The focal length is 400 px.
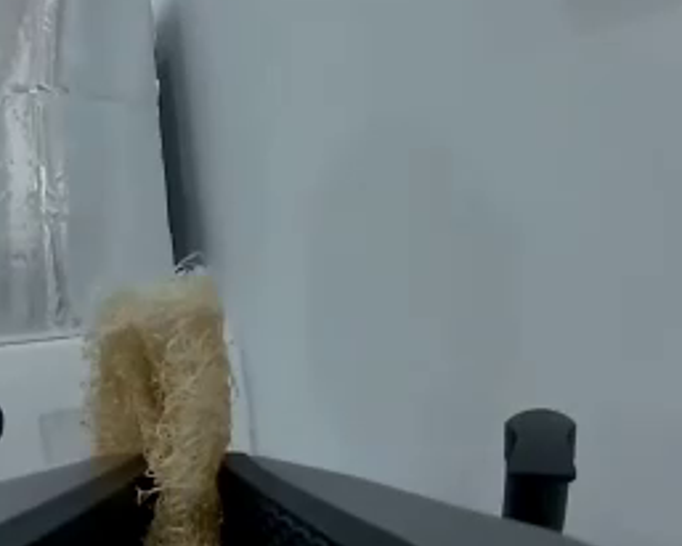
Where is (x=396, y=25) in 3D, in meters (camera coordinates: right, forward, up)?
(0.070, 0.389, 0.250)

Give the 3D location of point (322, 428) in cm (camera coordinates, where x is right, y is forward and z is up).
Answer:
(-1.6, 46.6, -18.2)

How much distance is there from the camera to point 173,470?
3.31 inches

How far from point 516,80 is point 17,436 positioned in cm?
57.9

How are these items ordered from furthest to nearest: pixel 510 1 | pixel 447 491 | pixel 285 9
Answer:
1. pixel 285 9
2. pixel 447 491
3. pixel 510 1

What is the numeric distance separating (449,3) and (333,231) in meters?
0.259

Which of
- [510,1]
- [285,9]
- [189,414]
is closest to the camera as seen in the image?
[189,414]

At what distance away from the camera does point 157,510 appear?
0.270 feet

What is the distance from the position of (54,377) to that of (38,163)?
0.279 metres

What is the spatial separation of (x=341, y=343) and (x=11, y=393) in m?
0.361

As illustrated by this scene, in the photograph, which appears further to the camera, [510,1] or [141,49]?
[141,49]

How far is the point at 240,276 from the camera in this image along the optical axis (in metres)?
0.547

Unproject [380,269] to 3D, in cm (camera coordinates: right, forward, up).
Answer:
(4.0, 42.1, 0.4)

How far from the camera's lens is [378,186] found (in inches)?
16.42

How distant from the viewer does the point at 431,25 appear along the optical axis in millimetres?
368

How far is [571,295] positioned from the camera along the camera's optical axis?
1.039ft

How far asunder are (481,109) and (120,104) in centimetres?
47.8

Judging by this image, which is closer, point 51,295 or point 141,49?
point 51,295

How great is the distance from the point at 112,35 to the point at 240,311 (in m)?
0.480

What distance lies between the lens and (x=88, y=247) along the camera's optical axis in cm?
44.5

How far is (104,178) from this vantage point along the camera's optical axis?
47.2cm

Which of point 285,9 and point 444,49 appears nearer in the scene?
point 444,49

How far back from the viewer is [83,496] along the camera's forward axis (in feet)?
0.211
